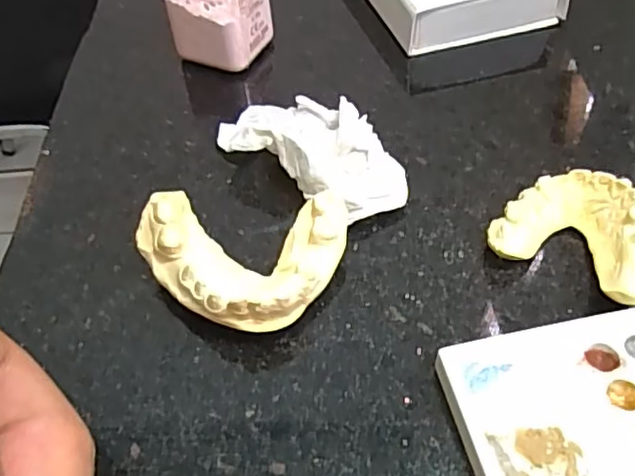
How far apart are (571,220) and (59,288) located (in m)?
0.198

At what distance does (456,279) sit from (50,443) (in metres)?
0.145

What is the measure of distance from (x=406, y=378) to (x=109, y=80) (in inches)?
8.62

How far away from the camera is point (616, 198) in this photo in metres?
0.230

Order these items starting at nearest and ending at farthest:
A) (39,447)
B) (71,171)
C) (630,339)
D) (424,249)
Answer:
(39,447), (630,339), (424,249), (71,171)

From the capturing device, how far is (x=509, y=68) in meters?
0.348

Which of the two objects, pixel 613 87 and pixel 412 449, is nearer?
pixel 412 449

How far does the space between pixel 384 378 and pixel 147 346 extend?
0.273 ft

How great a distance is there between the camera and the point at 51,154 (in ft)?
0.935

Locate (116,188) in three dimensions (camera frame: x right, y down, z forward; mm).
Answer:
(-86, -21, 270)

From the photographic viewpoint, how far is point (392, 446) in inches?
7.45

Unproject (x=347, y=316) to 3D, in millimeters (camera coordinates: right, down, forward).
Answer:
(11, 28, 221)

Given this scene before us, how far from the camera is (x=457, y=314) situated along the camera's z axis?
21.8 centimetres

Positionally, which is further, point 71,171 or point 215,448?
point 71,171

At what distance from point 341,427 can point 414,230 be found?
87mm

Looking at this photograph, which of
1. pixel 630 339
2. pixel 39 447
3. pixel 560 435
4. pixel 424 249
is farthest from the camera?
pixel 424 249

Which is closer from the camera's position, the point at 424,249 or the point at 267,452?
the point at 267,452

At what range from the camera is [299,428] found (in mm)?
194

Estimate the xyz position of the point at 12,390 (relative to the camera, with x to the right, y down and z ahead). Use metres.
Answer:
(-0.076, 0.038, 0.157)

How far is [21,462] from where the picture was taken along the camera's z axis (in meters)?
0.142

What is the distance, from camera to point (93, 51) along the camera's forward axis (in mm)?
340

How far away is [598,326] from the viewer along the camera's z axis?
20.0 cm

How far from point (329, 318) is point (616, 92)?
0.191 m
